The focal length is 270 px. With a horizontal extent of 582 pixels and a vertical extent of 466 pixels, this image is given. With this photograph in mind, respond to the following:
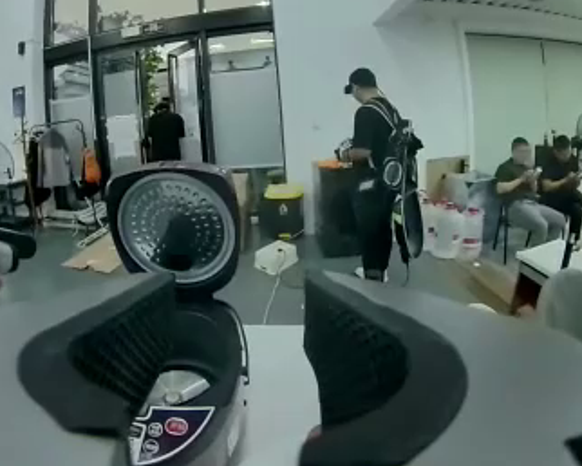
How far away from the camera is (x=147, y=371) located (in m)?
0.084

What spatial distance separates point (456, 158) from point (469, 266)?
139.2 cm

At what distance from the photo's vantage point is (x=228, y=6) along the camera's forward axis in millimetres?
2455

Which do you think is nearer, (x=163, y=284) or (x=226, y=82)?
(x=163, y=284)

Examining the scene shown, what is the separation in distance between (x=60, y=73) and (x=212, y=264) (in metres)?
4.278

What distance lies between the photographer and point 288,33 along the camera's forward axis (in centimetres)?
249.3

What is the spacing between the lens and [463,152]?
3083 mm

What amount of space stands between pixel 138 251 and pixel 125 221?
2.81 inches

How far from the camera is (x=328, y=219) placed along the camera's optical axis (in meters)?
2.563

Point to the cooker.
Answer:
(181, 403)

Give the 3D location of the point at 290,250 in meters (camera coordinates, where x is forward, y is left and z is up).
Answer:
(2.506, 0.007, -0.153)

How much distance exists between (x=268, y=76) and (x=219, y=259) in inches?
118.23

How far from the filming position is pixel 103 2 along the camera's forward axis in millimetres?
2231

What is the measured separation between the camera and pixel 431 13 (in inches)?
95.25

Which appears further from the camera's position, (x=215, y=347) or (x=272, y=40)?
(x=272, y=40)

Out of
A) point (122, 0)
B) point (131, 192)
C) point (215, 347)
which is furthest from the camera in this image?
point (122, 0)

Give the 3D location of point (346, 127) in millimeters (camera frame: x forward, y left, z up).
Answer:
(2914, -650, 1145)

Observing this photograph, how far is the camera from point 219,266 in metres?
0.535
